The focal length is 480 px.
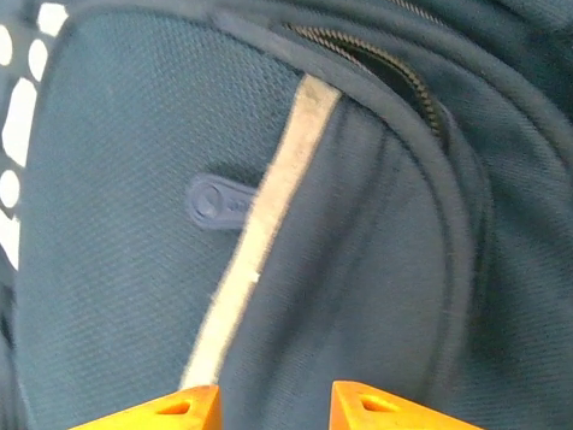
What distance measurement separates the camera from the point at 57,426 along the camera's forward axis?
0.490 ft

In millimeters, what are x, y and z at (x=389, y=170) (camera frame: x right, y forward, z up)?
(22, 101, 9)

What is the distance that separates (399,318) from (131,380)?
0.079m

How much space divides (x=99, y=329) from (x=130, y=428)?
0.074 m

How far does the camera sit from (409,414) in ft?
0.249

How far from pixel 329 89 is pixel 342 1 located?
30mm

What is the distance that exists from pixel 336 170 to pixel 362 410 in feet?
0.157

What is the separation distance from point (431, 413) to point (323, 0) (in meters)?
0.095

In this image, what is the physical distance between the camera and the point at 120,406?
13.6 centimetres

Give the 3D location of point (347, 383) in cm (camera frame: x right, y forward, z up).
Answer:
(1.2, 8.9, -3.2)

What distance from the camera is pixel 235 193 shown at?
0.368 ft

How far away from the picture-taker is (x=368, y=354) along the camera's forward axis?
106mm

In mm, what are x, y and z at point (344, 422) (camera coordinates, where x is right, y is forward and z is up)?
(10, 77, -34)

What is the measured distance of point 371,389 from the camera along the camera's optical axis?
0.085 meters

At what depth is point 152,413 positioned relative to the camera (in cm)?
7.6

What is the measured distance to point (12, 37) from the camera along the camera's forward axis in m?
0.211

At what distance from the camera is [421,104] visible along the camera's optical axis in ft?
0.340

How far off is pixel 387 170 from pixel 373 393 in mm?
45
